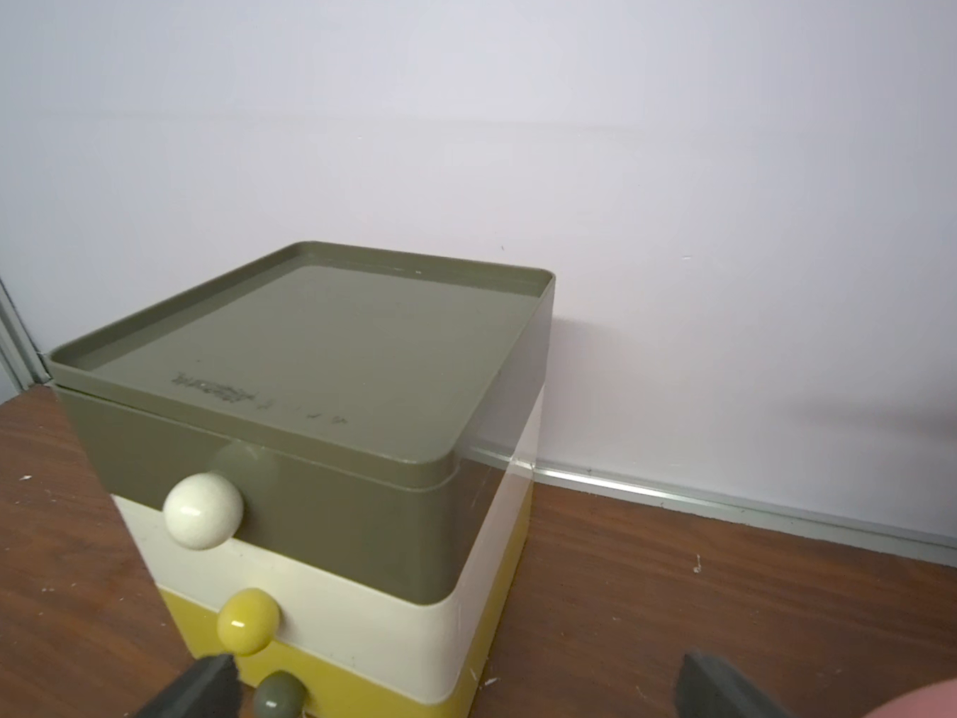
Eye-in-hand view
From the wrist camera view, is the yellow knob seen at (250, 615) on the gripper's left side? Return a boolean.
true
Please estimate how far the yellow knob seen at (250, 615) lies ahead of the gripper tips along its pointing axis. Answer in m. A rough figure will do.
0.10
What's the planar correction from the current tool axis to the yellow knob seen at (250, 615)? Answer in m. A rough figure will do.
left 0.09; down 0.09
